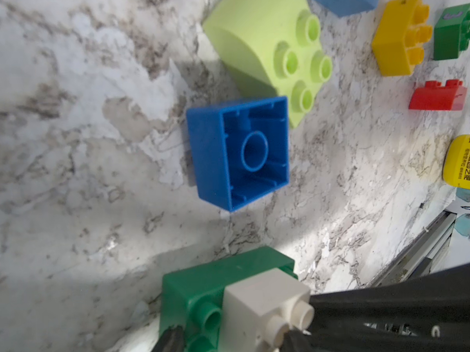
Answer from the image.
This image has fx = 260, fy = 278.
The yellow brick at (403, 32): nearer than 40 centimetres to the end effector's fingertips?
yes
The small green brick at (453, 32): nearer than 20 centimetres to the end effector's fingertips?
no
The blue brick at (236, 131): nearer than 4.1 centimetres to the end effector's fingertips?
no
